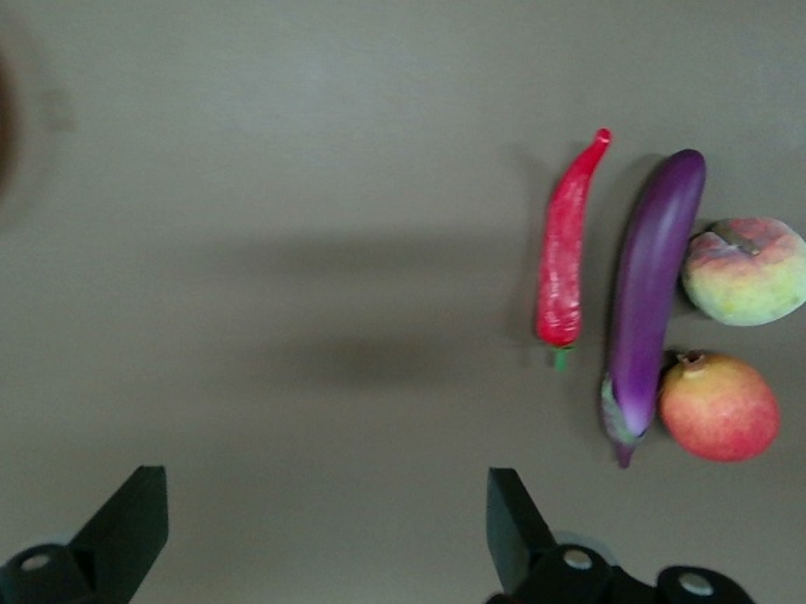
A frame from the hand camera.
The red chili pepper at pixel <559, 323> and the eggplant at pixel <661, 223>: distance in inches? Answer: 3.9 in
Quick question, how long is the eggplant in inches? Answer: 8.8 in
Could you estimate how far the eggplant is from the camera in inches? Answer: 14.8 in
